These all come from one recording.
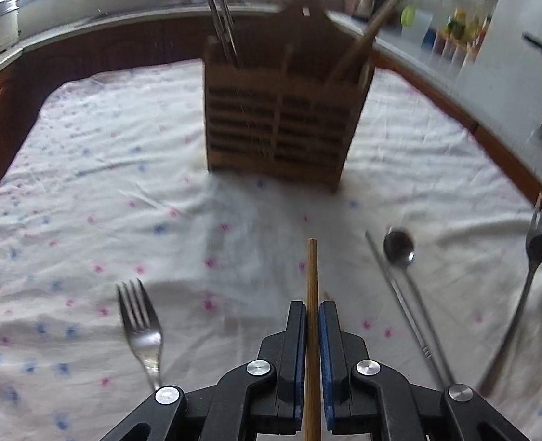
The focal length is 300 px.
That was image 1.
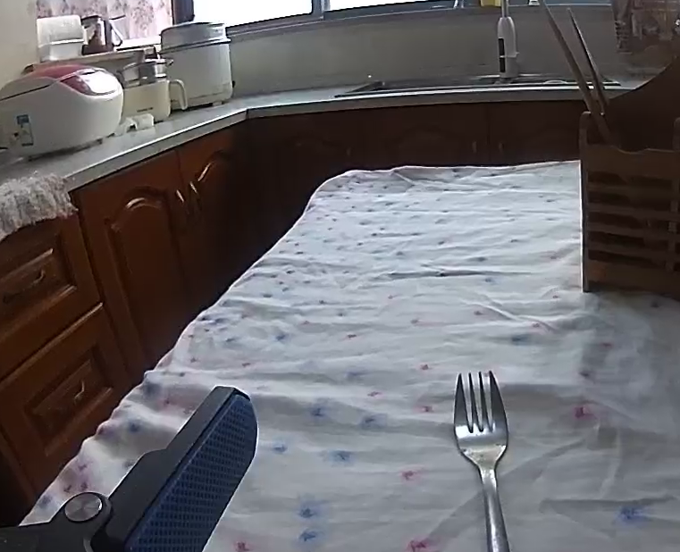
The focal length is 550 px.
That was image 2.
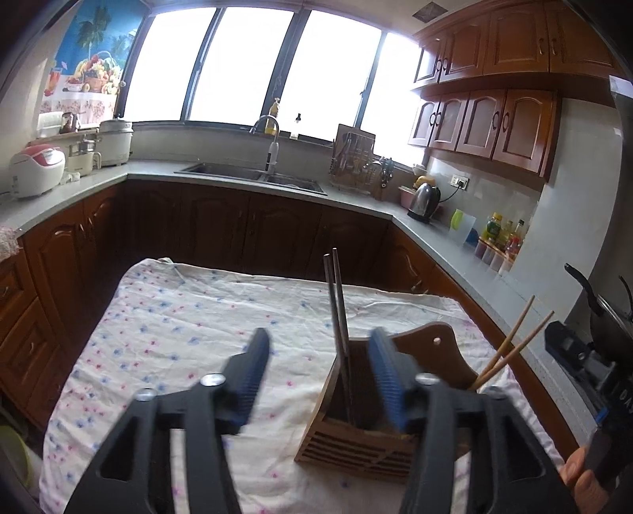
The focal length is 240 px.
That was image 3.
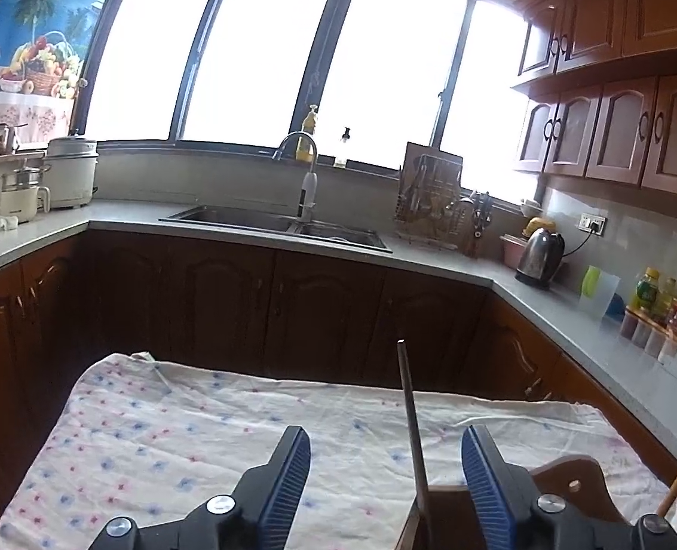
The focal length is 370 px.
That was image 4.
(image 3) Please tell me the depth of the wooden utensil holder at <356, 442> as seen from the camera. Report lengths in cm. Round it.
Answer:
~15 cm
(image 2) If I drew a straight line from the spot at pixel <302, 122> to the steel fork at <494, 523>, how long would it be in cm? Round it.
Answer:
~143 cm
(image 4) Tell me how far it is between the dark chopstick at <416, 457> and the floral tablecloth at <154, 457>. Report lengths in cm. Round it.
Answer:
~28 cm
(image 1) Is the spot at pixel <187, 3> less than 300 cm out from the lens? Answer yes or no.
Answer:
yes
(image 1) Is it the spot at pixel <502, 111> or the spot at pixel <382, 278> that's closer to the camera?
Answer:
the spot at pixel <382, 278>
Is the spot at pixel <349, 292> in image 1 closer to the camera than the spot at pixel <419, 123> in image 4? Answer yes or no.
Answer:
yes
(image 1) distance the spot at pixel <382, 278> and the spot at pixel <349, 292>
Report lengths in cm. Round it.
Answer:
~4 cm
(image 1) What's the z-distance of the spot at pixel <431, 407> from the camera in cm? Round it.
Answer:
~6 cm
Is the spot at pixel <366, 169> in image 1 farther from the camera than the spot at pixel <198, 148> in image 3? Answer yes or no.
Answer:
no
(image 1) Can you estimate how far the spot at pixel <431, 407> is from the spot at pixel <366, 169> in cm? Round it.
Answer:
~32 cm
